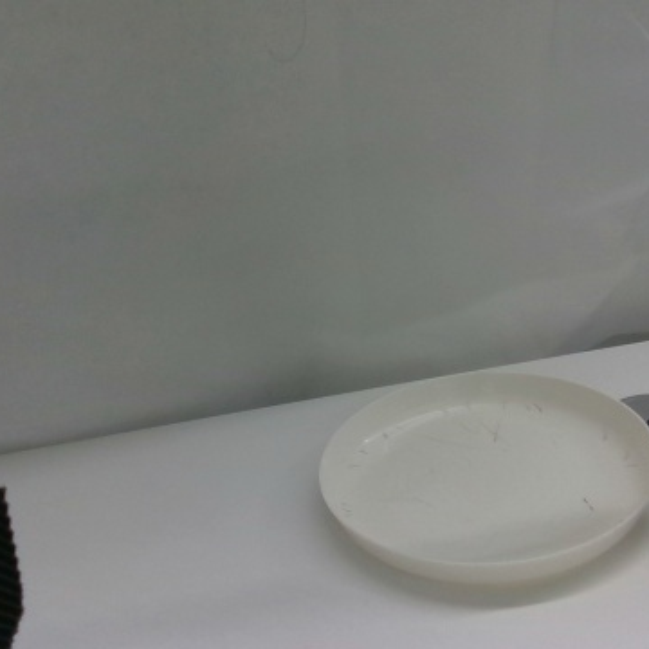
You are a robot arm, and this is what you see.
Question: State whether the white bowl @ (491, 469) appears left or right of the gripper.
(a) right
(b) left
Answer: a

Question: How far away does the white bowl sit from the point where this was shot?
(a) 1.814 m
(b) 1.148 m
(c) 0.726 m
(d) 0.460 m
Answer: d

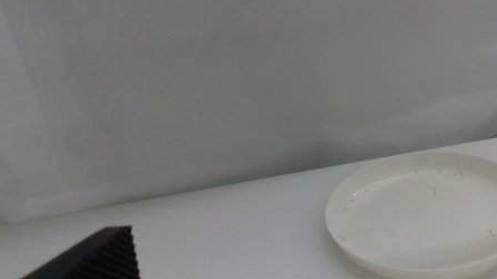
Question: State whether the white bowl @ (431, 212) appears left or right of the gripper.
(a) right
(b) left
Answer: a

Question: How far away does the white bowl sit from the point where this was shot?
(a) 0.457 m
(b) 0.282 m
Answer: a

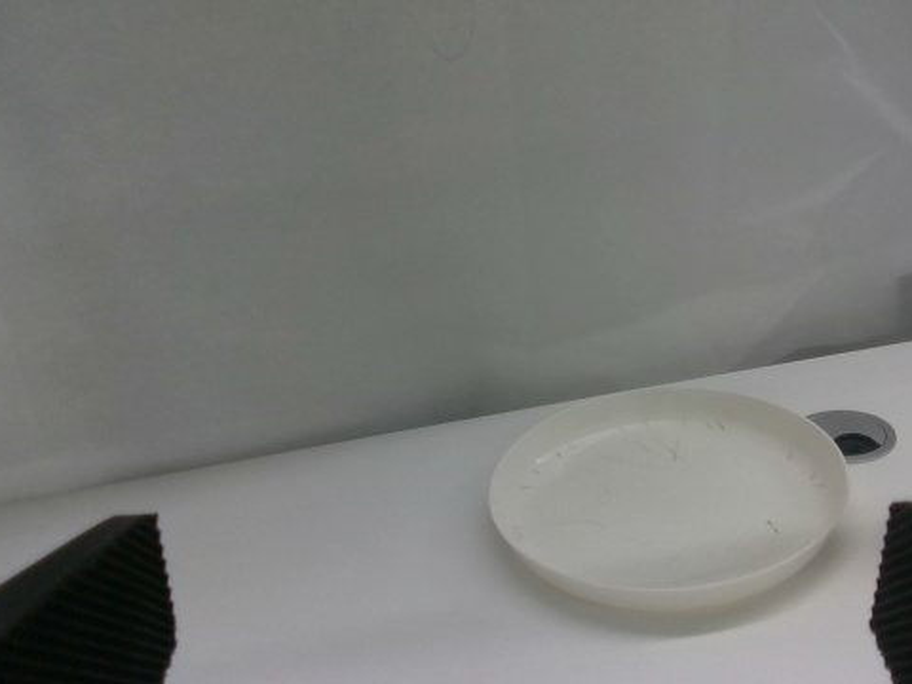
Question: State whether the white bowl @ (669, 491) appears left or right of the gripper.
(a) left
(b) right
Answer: b

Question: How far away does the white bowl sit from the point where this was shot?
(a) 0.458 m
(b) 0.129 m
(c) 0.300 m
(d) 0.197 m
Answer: a

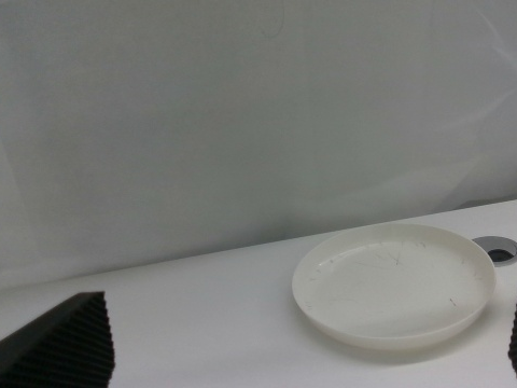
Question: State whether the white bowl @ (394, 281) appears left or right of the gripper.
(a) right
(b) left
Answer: a

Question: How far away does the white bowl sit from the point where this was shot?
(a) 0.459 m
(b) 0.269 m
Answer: a

